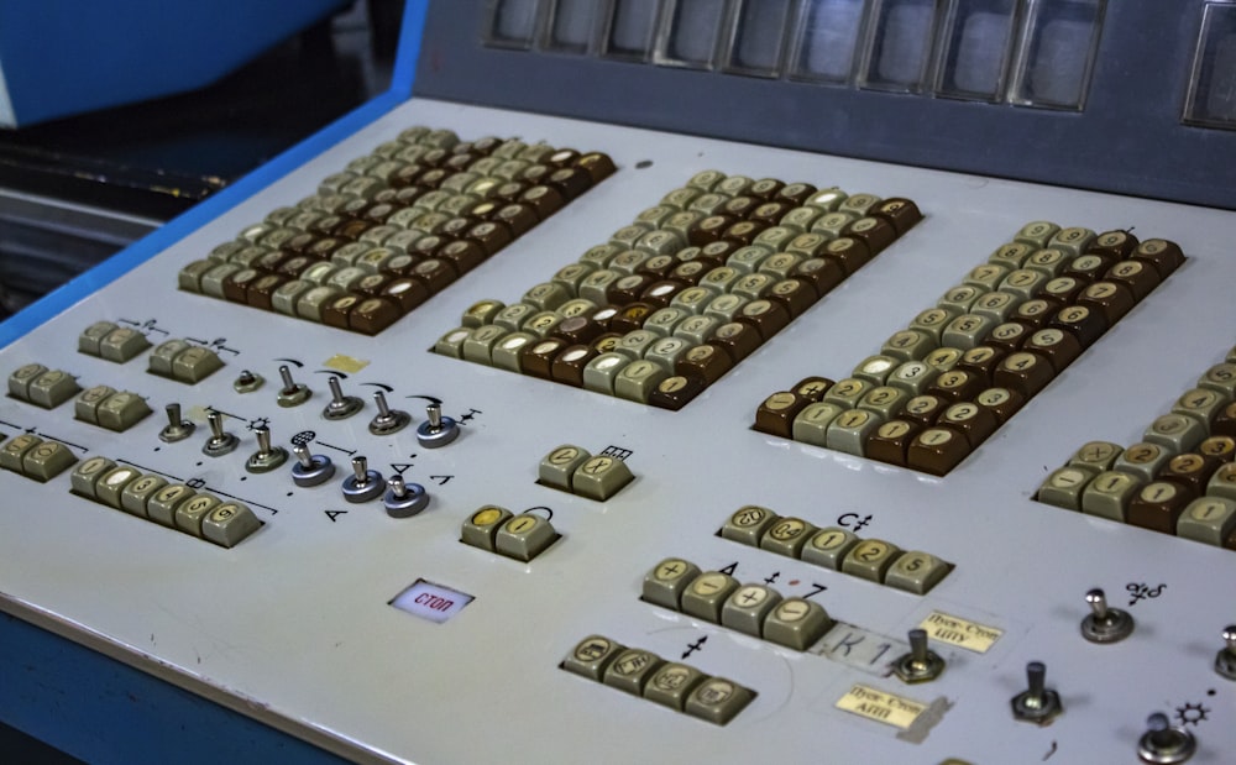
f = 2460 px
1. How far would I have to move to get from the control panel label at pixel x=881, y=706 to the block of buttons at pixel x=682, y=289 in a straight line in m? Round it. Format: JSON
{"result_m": 0.33}
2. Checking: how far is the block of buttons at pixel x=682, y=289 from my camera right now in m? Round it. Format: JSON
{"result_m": 1.15}
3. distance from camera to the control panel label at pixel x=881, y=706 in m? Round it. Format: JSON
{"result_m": 0.87}
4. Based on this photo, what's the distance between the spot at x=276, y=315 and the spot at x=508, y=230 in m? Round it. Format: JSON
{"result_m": 0.13}
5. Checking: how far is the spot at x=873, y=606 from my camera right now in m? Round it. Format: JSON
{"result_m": 0.91}
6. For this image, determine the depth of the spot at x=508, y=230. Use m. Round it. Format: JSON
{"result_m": 1.26}
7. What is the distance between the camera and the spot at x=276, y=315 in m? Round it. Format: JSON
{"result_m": 1.25}
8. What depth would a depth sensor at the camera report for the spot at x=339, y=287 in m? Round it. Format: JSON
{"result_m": 1.24}
